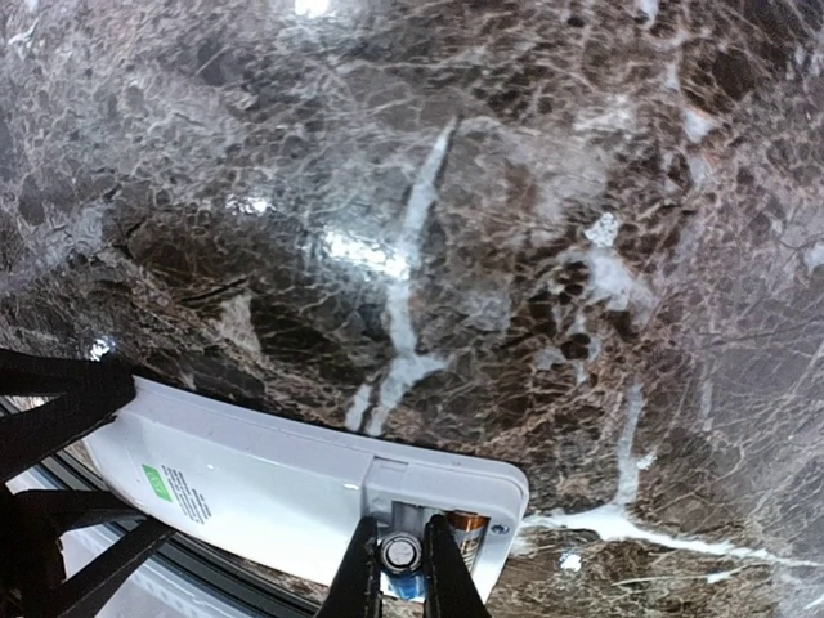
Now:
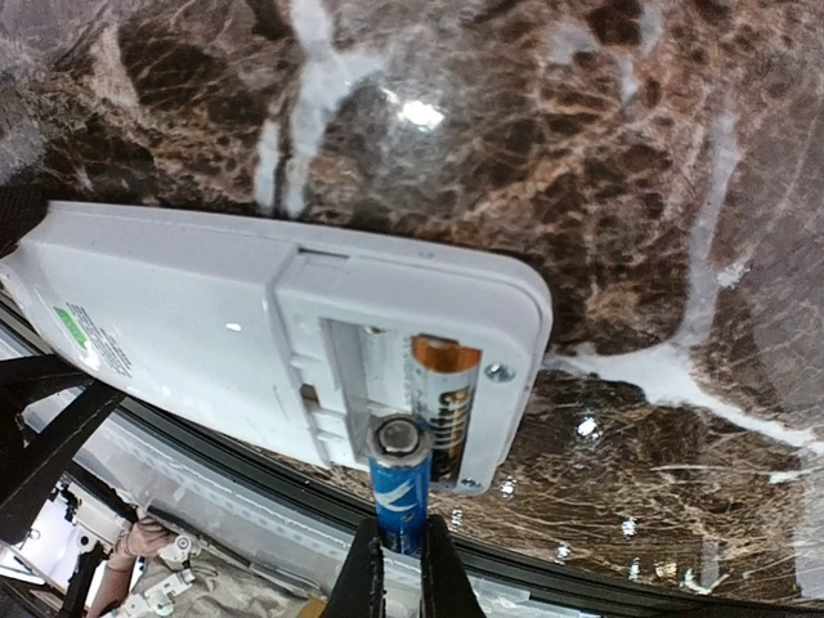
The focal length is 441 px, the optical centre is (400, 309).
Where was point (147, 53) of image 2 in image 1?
[275, 323]
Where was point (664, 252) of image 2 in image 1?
[602, 456]
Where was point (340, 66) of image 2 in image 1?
[418, 363]
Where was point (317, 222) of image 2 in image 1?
[387, 440]
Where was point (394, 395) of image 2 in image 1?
hidden
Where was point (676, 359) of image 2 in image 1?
[617, 512]
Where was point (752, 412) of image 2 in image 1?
[678, 537]
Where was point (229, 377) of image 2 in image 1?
[318, 540]
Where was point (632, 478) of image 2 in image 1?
[600, 592]
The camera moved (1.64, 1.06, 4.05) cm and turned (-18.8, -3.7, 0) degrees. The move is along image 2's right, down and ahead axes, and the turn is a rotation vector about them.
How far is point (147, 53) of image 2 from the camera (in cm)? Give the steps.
In image 1: (275, 323)
Lens distortion: too large to triangulate
Estimated depth: about 5.1 cm
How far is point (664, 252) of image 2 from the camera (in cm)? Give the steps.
In image 1: (602, 456)
Lens distortion: too large to triangulate
Estimated depth: about 5.0 cm
